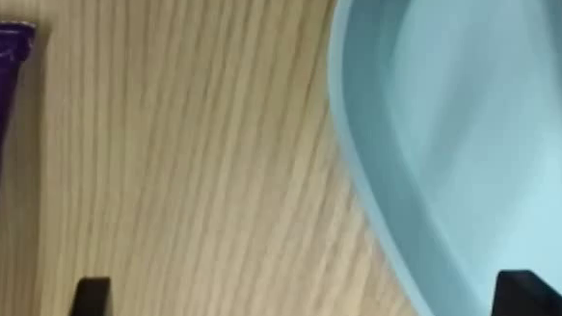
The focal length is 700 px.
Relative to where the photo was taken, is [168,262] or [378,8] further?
[168,262]

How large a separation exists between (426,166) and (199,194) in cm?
7.0

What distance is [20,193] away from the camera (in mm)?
226

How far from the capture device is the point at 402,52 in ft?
0.70

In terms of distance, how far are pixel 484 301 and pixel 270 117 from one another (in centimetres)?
9.1

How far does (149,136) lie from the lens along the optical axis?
22.2 cm

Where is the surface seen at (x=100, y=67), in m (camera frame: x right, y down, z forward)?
(-0.056, -0.028, 0.215)

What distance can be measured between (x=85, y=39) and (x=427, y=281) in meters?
0.13

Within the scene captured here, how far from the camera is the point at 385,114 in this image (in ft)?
0.71

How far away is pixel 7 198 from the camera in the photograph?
0.744ft

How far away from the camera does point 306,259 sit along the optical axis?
234 millimetres

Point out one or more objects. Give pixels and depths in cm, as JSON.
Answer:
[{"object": "blue tray", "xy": [463, 95], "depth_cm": 21.8}, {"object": "worktop", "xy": [183, 125], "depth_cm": 22.1}, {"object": "turquoise tray", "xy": [463, 144], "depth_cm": 22.2}]

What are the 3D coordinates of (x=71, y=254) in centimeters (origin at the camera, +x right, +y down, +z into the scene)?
(-7.2, 3.3, 23.3)

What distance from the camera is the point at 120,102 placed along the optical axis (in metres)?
0.22

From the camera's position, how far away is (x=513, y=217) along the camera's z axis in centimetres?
22.8

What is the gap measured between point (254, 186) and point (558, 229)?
93 millimetres

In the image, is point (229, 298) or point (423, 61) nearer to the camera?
point (423, 61)
